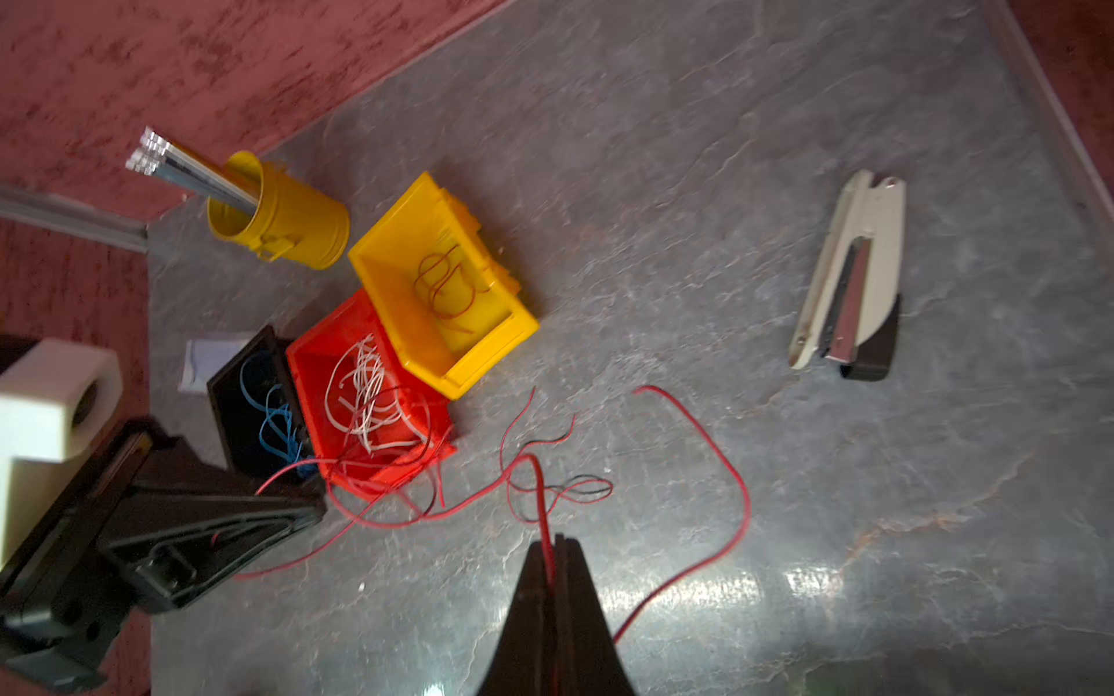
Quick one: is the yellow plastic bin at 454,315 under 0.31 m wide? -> Yes.
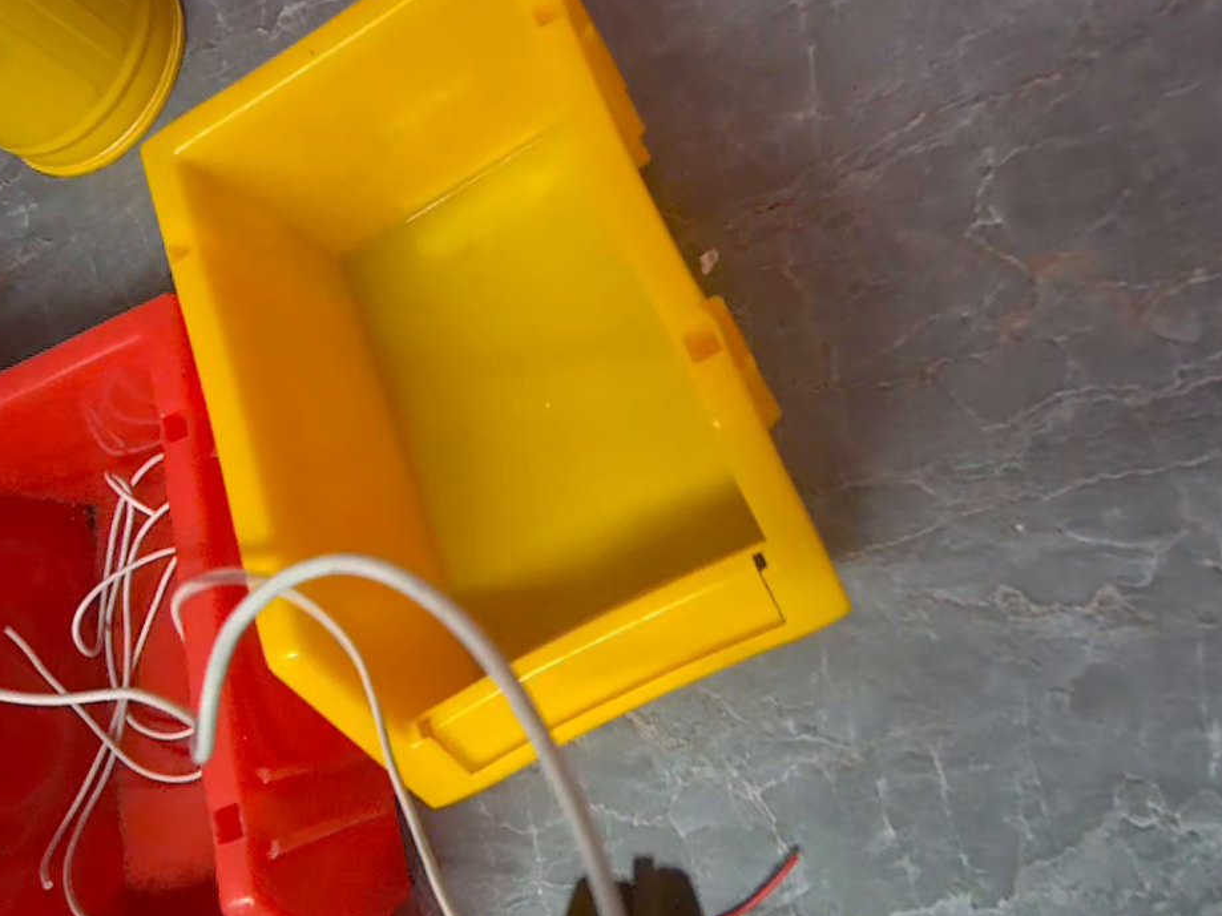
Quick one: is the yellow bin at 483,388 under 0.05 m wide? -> No.
